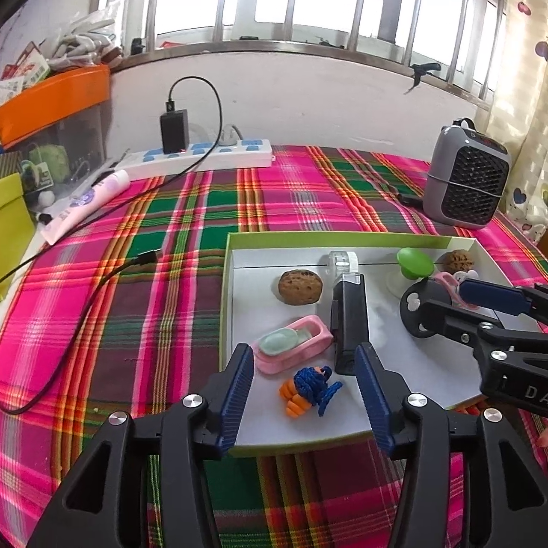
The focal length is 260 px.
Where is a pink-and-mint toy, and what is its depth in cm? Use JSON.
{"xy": [285, 348], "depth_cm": 14.1}
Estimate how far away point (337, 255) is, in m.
0.194
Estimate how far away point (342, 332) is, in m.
0.150
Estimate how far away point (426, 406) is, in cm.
7.1
